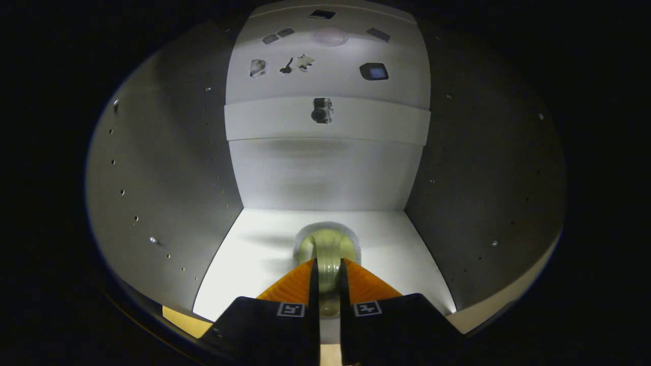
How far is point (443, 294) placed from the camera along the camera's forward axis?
0.144 m

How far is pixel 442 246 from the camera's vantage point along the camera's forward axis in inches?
7.68

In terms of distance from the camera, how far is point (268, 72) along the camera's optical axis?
0.572 ft

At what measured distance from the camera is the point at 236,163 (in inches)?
10.02

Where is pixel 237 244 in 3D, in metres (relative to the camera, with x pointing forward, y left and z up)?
(0.221, 0.146, -0.100)

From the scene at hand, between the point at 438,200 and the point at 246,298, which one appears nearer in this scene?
the point at 246,298

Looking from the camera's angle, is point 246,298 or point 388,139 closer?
point 246,298

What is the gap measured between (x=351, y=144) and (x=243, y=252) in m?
0.253

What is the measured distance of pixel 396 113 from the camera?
8.56 inches

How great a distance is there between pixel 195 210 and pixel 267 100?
0.669 feet

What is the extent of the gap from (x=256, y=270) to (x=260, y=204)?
158 mm

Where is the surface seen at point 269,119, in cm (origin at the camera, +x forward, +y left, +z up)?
(21.8, 8.9, 12.0)

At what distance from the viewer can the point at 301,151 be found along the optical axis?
0.824ft

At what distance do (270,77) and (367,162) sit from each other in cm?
22.2

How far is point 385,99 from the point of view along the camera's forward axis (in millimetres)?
207

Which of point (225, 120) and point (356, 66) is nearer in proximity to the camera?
point (356, 66)

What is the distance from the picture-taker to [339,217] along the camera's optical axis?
30.5cm
